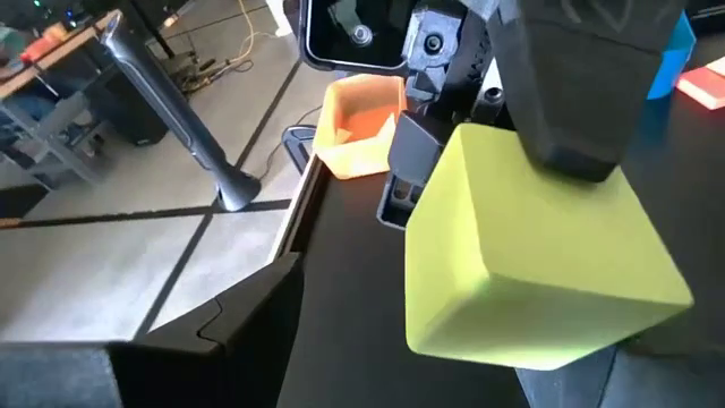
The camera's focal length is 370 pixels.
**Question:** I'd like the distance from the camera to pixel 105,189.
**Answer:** 2786 mm

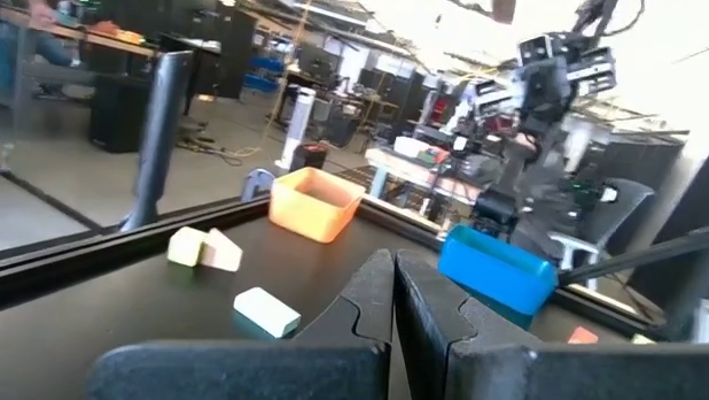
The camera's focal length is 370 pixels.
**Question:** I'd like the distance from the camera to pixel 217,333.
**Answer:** 334 mm

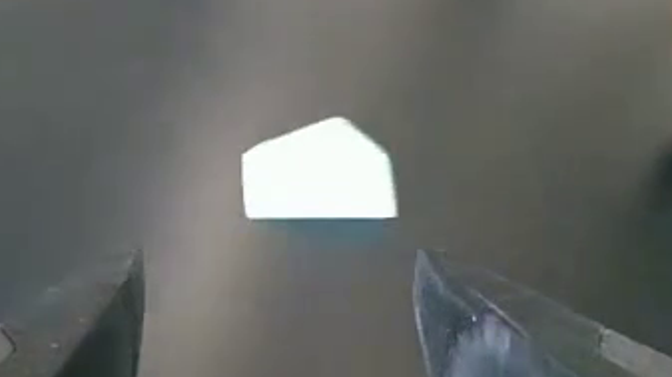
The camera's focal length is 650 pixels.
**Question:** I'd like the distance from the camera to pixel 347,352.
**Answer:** 246 mm

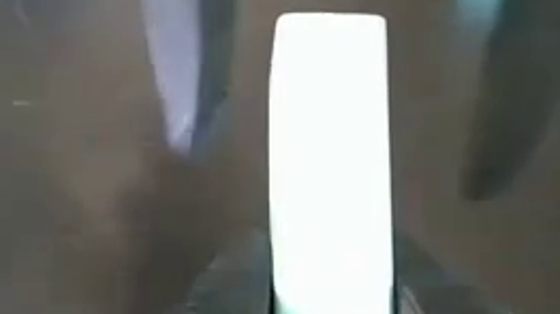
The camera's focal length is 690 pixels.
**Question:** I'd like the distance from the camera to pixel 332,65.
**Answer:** 88 mm

